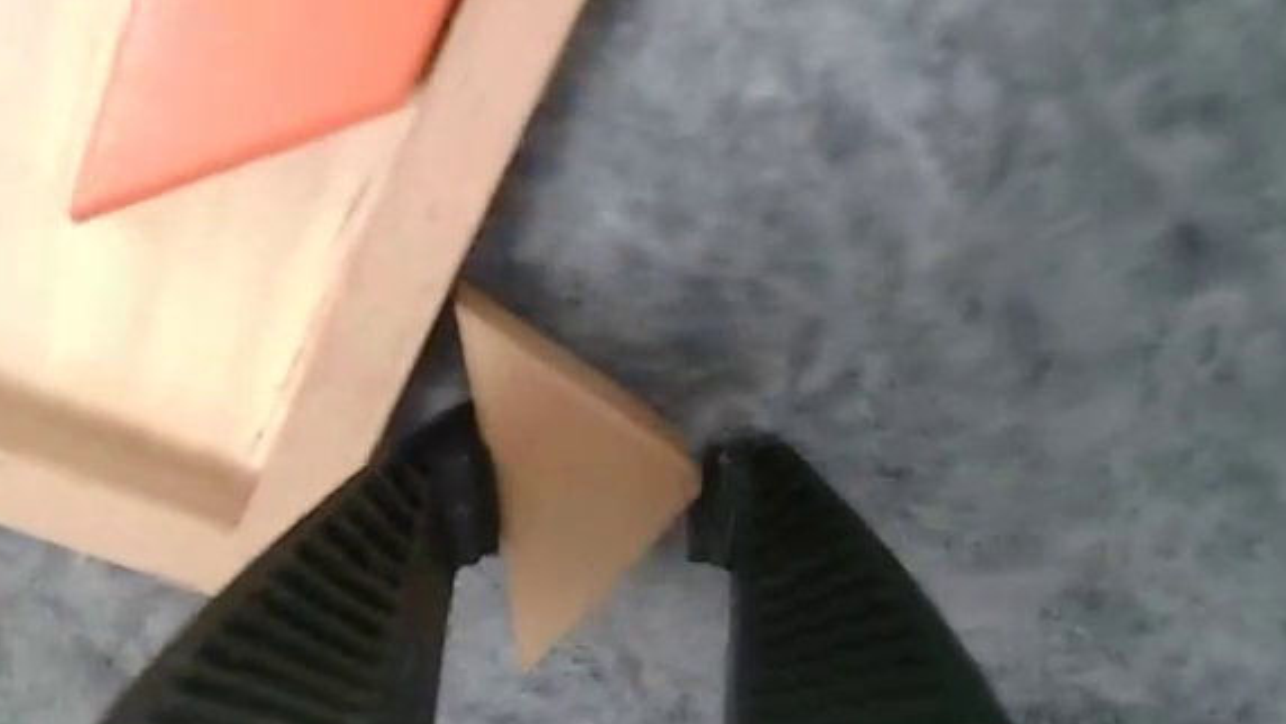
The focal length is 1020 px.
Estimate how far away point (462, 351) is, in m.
0.12
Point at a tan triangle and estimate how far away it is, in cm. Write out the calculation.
Pixel: (574, 464)
Opposite edges: (498, 475), (677, 442)
Apparent size = sqrt((677 - 498)^2 + (475 - 442)^2) = 182 px
True size: about 2.1 cm
Depth = focal length * true size / apparent size = 1020 * 2.1 / 182 = 11.8 cm
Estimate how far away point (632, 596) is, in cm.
13.3
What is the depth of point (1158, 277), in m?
0.12
